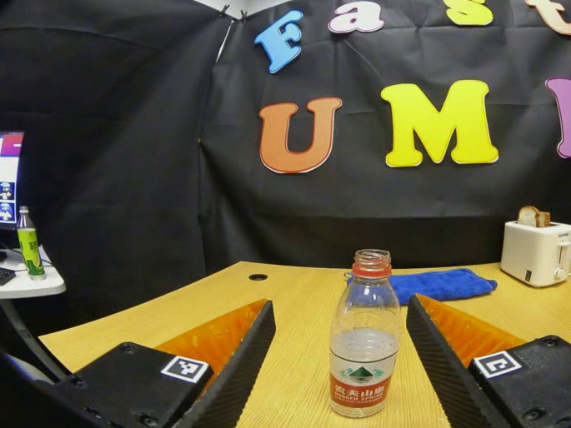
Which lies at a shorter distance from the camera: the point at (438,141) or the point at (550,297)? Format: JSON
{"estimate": "point at (550,297)"}
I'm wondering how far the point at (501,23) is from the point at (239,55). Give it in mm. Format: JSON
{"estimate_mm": 1107}
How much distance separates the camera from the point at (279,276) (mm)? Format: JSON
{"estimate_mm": 702}
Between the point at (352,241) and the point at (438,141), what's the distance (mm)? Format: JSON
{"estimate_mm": 409}
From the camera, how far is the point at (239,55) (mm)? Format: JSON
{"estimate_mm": 984}
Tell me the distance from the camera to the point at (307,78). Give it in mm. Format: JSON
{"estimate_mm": 821}
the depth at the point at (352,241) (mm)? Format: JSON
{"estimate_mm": 735}
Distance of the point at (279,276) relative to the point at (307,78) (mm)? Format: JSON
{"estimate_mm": 740}
